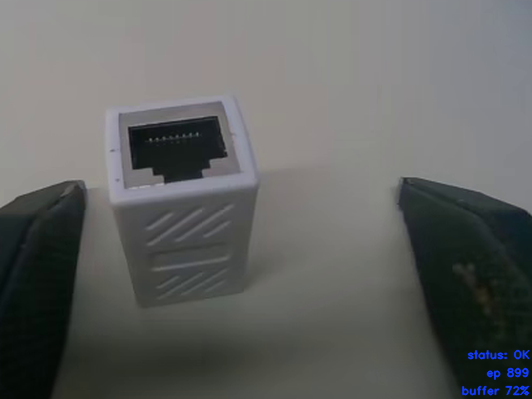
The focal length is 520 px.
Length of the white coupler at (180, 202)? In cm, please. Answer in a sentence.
End to end, the white coupler at (180, 202) spans about 3.7 cm.

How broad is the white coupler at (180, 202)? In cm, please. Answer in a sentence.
A grasp on the white coupler at (180, 202) requires a jaw opening of about 2.2 cm.

